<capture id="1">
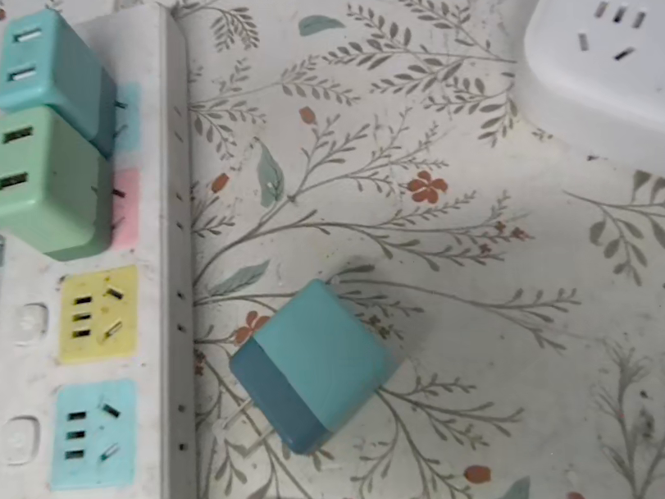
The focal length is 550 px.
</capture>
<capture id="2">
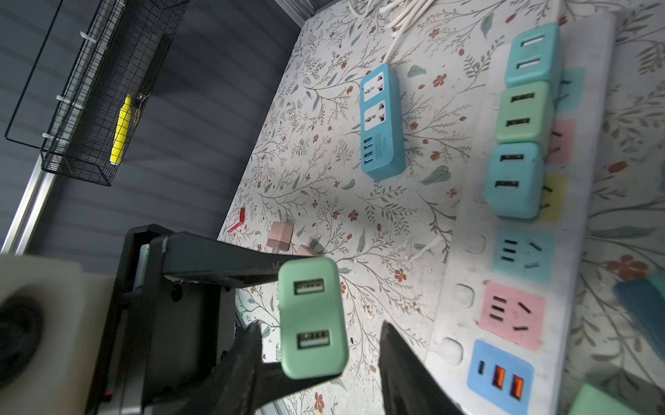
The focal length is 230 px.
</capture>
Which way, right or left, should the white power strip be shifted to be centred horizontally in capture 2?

Left.

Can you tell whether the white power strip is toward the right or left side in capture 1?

Left.

